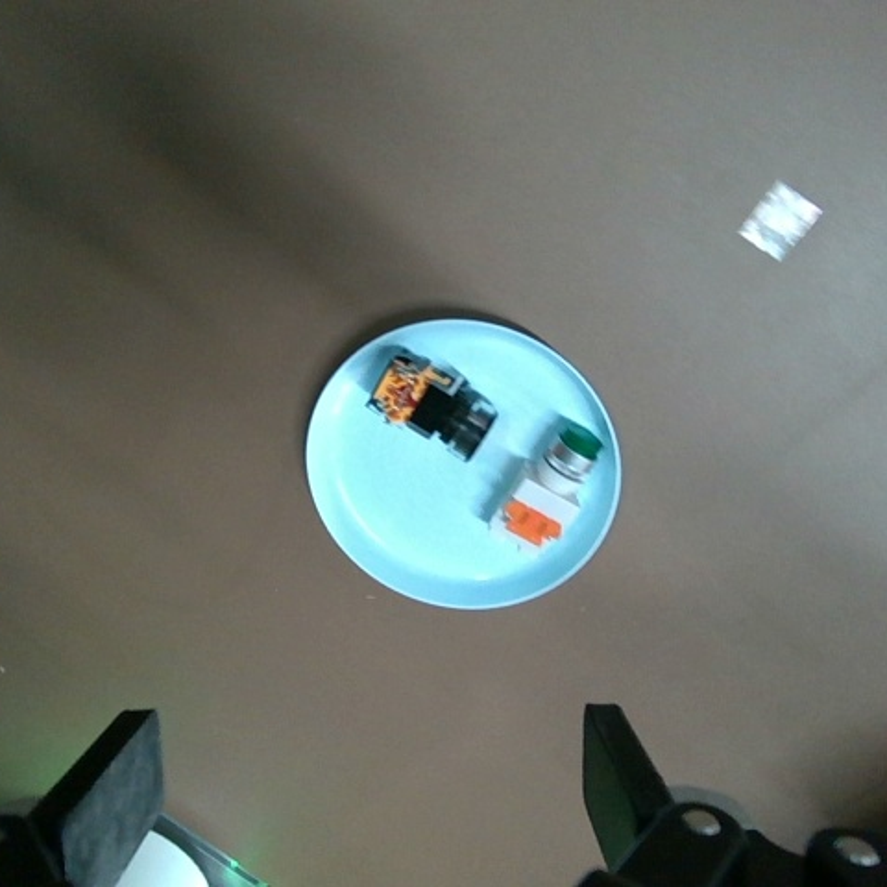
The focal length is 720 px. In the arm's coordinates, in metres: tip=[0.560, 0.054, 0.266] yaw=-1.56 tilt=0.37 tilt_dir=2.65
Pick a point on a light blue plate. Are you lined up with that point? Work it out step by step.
Light blue plate: pixel (401, 503)
Where the gripper would land: (488, 374)
Offset right in the picture ≈ -0.053 m
Offset up in the picture ≈ -0.085 m
Picture right, in the arm's axes = (cos(yaw), sin(yaw)) = (cos(-1.56), sin(-1.56)) = (0.011, -1.000)
Picture up, in the arm's axes = (-sin(yaw), cos(yaw)) = (1.000, 0.011)
Move = offset right · picture right + offset up · picture up = -0.053 · (0.011, -1.000) + (-0.085) · (1.000, 0.011) = (-0.086, 0.052) m
Target = tip + move = (0.560, 0.054) + (-0.086, 0.052) = (0.474, 0.106) m
Distance to move = √((-0.086)² + 0.052²) = 0.100 m
Lined up (within 0.02 m)? 0.100 ≥ 0.02, so no
